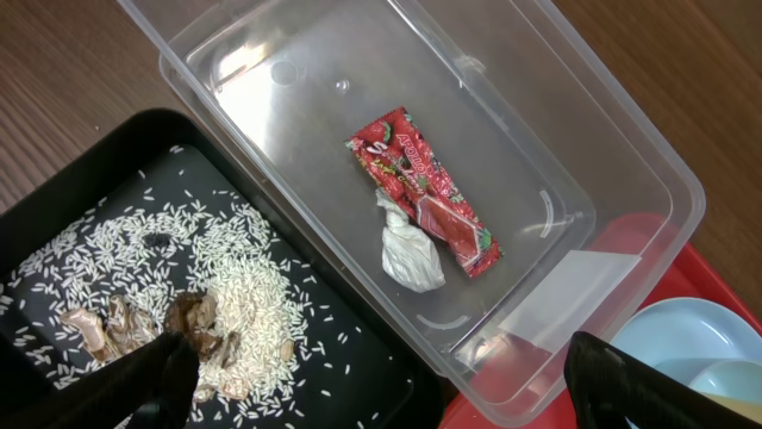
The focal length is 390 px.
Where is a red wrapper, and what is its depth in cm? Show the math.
Location: (389, 147)
Edge pixels: (372, 122), (483, 270)
Size in the image = √((483 - 372)² + (270 - 122)²) = 185 px
True size ≈ 13.4 cm
Depth = focal length × true size / size in the image = 390 × 13.4 / 185 = 28.2 cm
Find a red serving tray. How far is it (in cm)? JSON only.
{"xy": [692, 279], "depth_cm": 32.7}
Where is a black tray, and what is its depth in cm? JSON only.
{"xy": [403, 395], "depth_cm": 27.8}
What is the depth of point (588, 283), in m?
0.24
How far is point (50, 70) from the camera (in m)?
0.27
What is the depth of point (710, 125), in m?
0.36
